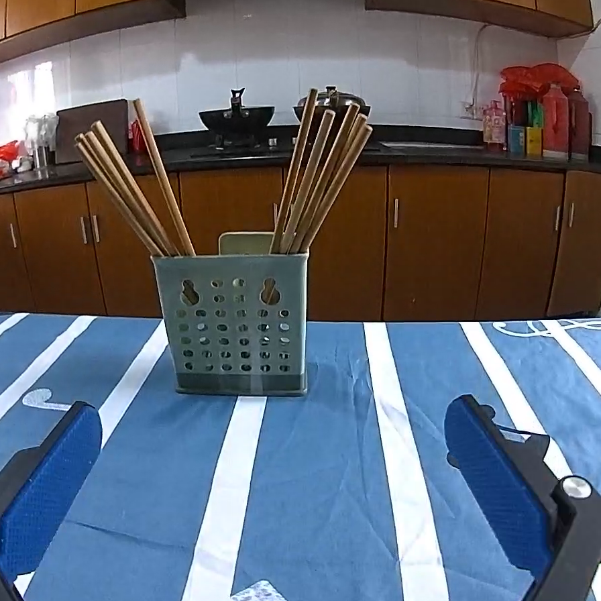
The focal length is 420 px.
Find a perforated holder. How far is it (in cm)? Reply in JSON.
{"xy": [235, 306], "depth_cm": 35.2}
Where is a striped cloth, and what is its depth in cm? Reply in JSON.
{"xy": [288, 557], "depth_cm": 22.0}
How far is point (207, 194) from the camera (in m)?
1.46
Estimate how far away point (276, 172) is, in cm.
142.3
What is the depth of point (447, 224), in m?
1.47
